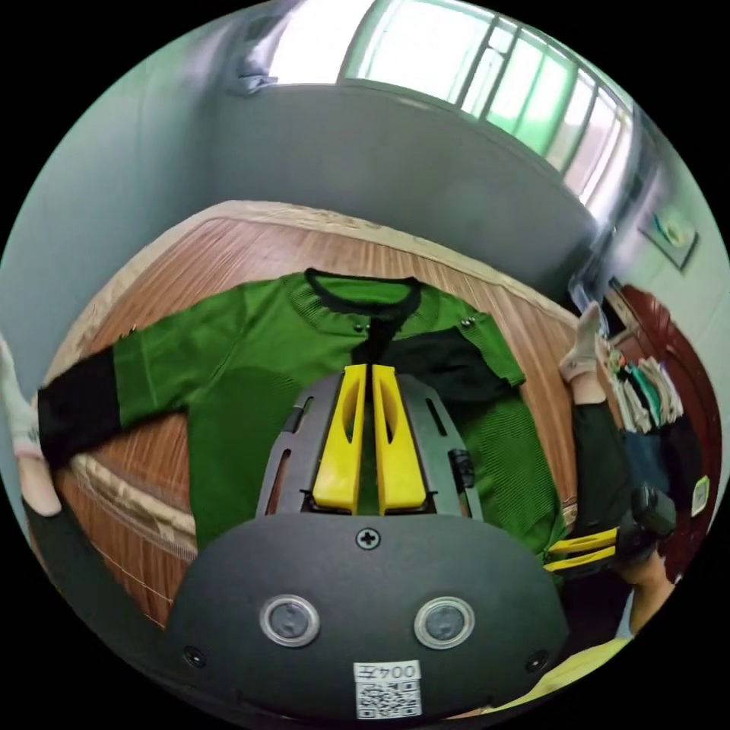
### Depth to pixel (249, 540), please.
roughly 1.6 in

### Depth to pixel (398, 252), please.
roughly 22.1 in

### Depth to pixel (318, 253), please.
roughly 18.1 in

### Depth to pixel (307, 358), please.
roughly 11.6 in

### Depth to pixel (268, 385), please.
roughly 10.1 in

### Depth to pixel (272, 360), please.
roughly 10.9 in

